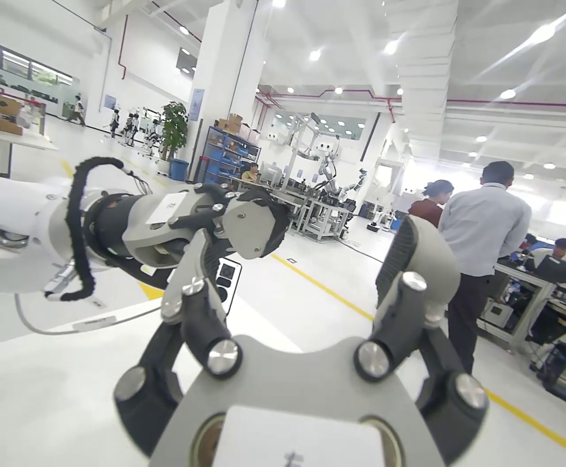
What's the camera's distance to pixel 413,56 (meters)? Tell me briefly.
The distance from the camera to pixel 413,56 is 3.77 meters.
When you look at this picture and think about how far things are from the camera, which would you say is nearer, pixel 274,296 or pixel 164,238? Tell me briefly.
Pixel 274,296 and pixel 164,238 differ in depth, and the closer of them is pixel 164,238.
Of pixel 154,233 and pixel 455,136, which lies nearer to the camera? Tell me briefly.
Comparing pixel 154,233 and pixel 455,136, the smaller distance from the camera belongs to pixel 154,233.
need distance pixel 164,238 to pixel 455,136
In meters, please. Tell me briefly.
Pixel 164,238 and pixel 455,136 sit about 7.84 meters from each other.
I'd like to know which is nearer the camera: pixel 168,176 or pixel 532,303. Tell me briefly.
In the depth comparison of pixel 168,176 and pixel 532,303, the closer one is pixel 532,303.
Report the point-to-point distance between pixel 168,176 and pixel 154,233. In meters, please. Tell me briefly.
The direct distance between pixel 168,176 and pixel 154,233 works out to 5.88 meters.
